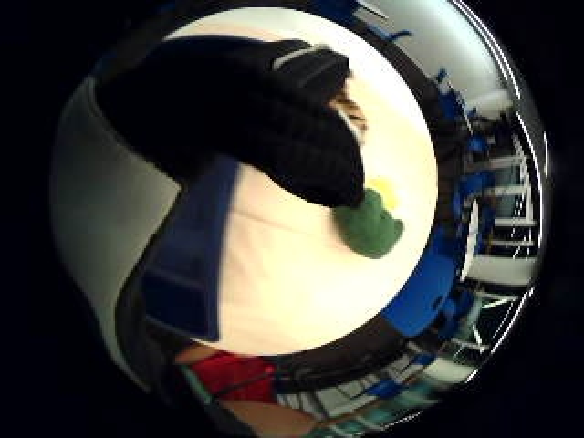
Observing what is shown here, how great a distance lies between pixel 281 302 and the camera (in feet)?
0.807

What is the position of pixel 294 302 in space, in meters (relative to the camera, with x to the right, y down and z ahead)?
(-0.004, 0.189, 0.252)

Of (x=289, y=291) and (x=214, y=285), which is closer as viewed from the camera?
(x=214, y=285)

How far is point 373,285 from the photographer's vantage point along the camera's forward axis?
31.0cm

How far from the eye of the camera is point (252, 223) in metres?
0.226

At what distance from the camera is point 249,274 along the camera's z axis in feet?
0.753

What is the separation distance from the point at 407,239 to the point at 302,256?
34.0 centimetres

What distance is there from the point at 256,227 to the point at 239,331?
9.53 inches

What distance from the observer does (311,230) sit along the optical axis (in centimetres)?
25.2

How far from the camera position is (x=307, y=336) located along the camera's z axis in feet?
0.851

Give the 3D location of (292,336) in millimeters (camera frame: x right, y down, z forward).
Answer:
(-8, 298, 251)

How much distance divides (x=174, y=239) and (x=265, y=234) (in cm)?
14.5

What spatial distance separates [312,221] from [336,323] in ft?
0.925

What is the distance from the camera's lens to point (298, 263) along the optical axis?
0.820 ft

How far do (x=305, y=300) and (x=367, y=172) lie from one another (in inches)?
12.07

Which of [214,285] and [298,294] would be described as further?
[298,294]

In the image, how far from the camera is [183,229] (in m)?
0.153

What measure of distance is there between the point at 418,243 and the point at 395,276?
0.152m

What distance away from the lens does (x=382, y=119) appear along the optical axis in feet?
0.908

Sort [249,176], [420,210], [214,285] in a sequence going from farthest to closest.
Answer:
[420,210] → [249,176] → [214,285]

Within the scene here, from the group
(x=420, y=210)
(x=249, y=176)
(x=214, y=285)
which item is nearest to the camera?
(x=214, y=285)

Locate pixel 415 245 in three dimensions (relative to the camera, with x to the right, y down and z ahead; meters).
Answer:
(0.393, 0.115, 0.357)

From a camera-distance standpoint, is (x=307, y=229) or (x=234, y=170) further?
(x=307, y=229)
